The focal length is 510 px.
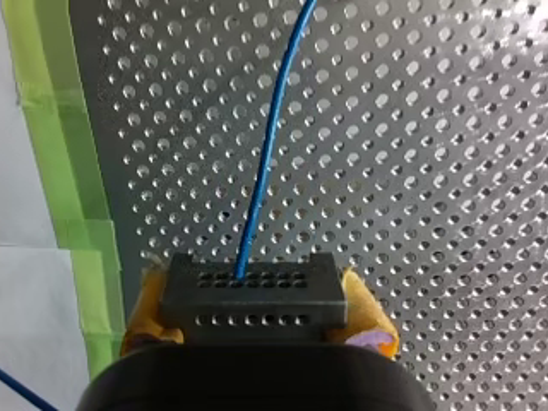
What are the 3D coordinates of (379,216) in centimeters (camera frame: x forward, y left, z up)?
(39.2, -7.9, -0.8)

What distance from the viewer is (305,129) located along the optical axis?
1.227 ft

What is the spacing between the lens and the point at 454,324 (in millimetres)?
418

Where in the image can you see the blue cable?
(266, 148)

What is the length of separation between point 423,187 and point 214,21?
18.9 centimetres

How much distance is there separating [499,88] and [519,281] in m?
0.149

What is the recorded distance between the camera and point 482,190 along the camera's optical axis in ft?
1.255

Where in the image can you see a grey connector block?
(256,297)

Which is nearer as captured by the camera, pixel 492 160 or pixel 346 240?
pixel 492 160

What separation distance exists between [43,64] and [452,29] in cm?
28.5

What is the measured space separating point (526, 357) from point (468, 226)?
0.414 ft

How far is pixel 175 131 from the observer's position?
1.260 feet

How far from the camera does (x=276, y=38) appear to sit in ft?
1.166

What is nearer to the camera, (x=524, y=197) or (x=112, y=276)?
(x=524, y=197)

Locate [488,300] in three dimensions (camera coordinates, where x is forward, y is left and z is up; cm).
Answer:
(41.3, -16.7, -7.4)

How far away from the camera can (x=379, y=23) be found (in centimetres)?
34.8

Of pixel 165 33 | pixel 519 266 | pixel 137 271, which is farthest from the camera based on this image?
pixel 137 271

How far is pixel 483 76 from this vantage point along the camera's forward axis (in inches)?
13.94

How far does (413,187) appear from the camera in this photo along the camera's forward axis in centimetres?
38.3
